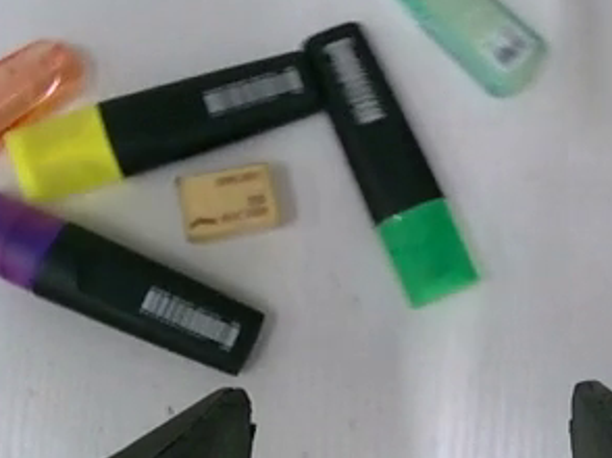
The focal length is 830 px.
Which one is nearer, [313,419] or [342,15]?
[313,419]

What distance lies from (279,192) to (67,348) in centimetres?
9.0

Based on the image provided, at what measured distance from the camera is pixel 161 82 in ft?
1.021

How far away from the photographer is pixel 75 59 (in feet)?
1.016

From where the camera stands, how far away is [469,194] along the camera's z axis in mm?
299

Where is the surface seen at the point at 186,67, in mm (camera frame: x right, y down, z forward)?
(-42, -57, 312)

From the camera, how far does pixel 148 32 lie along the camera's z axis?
0.315 meters

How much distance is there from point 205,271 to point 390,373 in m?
0.074

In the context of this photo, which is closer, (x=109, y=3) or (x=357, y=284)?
(x=357, y=284)

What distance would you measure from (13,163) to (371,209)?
0.124m

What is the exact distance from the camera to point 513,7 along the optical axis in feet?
1.024

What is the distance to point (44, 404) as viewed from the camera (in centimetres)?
29.1

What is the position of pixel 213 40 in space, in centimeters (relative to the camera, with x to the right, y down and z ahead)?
(-3.2, -6.8, 31.3)

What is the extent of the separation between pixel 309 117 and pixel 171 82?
5.0 cm

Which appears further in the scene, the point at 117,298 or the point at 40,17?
the point at 40,17

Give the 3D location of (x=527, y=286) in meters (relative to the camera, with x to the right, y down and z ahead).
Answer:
(0.081, 0.021, 0.292)

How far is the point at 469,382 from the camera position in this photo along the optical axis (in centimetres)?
28.7

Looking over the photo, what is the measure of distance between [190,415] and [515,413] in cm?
18.2

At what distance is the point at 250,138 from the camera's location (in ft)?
1.002

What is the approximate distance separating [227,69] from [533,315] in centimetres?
13.9

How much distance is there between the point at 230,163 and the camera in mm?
304
